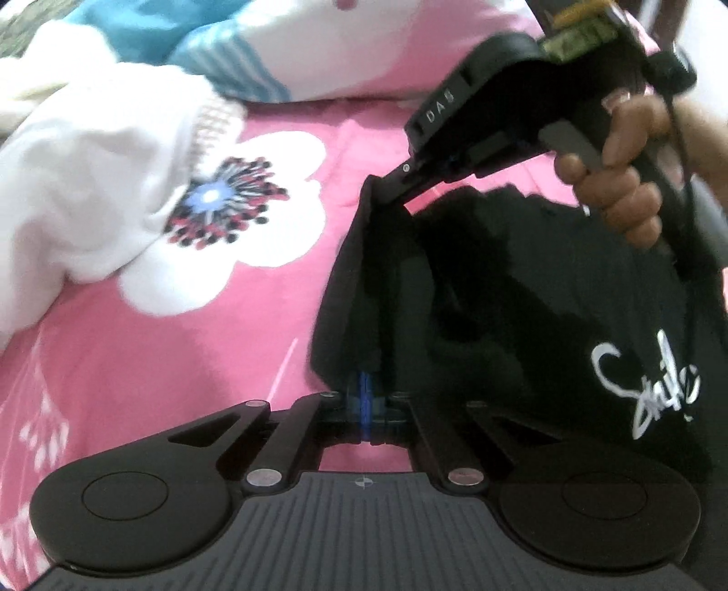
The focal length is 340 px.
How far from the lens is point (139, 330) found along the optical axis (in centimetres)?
20.6

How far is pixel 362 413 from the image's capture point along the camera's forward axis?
11.2 centimetres

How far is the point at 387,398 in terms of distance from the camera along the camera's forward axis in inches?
4.63

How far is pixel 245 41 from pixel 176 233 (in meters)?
0.231

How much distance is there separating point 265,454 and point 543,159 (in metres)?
0.480

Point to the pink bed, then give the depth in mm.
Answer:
[204, 363], 202 mm

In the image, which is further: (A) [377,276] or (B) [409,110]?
(B) [409,110]

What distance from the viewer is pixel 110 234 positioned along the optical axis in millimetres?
218

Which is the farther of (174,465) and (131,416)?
(131,416)

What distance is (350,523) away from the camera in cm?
5.2

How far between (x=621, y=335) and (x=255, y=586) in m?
0.328

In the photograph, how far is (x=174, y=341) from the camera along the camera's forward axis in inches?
8.14

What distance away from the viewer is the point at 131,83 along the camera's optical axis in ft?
0.594

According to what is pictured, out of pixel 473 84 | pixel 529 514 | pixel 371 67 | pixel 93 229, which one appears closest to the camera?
pixel 529 514

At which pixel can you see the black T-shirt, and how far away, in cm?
(500, 296), 25.0 cm

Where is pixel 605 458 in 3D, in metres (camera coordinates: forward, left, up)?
(0.060, -0.057, -0.037)

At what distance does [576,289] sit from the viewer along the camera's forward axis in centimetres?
26.8

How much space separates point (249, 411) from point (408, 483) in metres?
0.055

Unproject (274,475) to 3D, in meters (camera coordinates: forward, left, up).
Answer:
(0.065, 0.020, -0.037)
